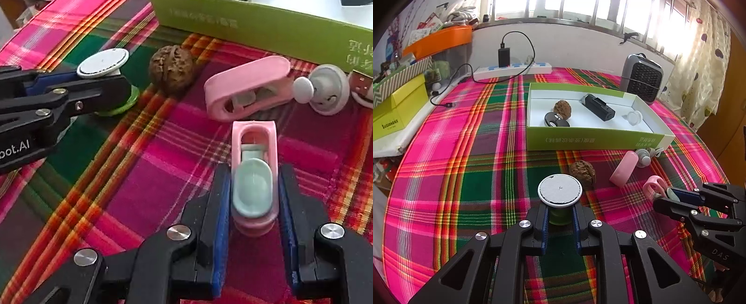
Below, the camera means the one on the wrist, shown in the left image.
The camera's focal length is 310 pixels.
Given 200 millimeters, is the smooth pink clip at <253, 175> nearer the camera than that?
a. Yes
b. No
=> a
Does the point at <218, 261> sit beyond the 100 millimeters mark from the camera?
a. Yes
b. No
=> b
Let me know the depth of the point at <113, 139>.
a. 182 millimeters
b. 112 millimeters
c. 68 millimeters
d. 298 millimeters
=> a
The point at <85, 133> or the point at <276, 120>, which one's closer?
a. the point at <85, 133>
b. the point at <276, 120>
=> b
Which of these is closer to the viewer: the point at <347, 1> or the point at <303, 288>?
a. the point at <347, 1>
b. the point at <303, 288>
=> b
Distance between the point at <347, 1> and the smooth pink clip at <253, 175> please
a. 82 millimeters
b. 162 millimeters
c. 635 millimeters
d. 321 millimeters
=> b
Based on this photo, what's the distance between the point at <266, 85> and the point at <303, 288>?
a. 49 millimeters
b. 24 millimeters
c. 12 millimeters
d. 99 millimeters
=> d
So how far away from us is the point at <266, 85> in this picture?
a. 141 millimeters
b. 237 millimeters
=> a
